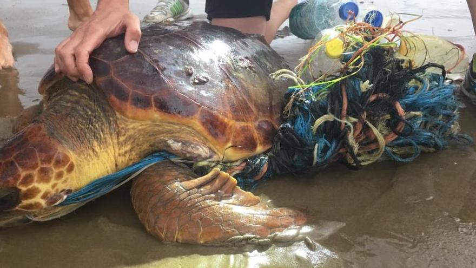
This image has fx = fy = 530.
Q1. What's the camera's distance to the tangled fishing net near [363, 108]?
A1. Close to 1.036m.

